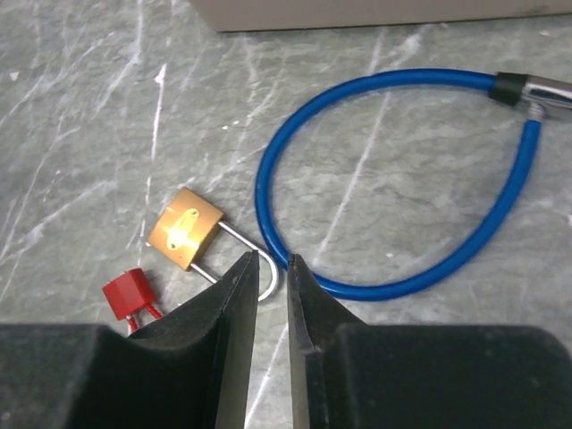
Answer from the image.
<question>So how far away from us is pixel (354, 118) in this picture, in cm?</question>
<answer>Pixel (354, 118) sits about 32.5 centimetres away.</answer>
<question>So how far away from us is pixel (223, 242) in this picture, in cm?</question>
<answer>Pixel (223, 242) sits about 32.5 centimetres away.</answer>
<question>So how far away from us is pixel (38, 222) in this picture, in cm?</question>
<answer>Pixel (38, 222) sits about 36.8 centimetres away.</answer>
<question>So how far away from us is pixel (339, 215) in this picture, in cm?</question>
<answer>Pixel (339, 215) sits about 31.0 centimetres away.</answer>
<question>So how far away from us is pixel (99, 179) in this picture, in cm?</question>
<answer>Pixel (99, 179) sits about 36.4 centimetres away.</answer>
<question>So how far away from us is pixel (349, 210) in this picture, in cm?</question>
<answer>Pixel (349, 210) sits about 30.9 centimetres away.</answer>
